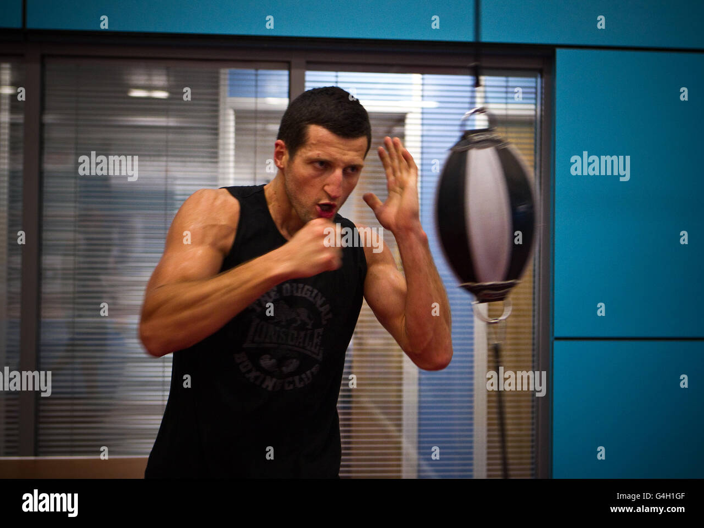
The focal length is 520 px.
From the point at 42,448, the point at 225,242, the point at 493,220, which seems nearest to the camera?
the point at 493,220

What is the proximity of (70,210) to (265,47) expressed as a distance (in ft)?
2.92

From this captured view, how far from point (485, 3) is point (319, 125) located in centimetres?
113

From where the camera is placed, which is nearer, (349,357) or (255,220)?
(255,220)

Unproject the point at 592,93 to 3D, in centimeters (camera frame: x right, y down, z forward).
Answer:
(86, -61, 186)

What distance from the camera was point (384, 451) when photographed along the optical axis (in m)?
1.87

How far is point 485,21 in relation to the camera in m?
1.81

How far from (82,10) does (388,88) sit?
1072mm

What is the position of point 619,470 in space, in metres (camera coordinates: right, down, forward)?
(0.94, 0.72, 1.82)

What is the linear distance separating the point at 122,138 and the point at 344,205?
0.82 metres

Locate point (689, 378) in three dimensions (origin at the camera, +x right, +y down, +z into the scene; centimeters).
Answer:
(121, 41, 186)

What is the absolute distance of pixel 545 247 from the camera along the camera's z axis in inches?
74.7

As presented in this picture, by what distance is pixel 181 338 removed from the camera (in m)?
0.89

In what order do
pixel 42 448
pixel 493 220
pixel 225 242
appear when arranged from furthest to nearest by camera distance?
pixel 42 448 > pixel 225 242 > pixel 493 220

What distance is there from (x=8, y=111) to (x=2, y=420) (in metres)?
1.07

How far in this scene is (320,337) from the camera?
1.07m

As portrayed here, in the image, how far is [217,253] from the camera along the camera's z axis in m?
1.01

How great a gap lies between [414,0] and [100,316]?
1.55 meters

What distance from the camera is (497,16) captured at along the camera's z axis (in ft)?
5.98

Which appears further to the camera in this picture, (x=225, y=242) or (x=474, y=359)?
(x=474, y=359)

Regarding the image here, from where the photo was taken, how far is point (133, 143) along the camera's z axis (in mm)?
1847

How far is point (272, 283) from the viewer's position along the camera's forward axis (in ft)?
2.75

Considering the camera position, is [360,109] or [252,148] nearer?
[360,109]
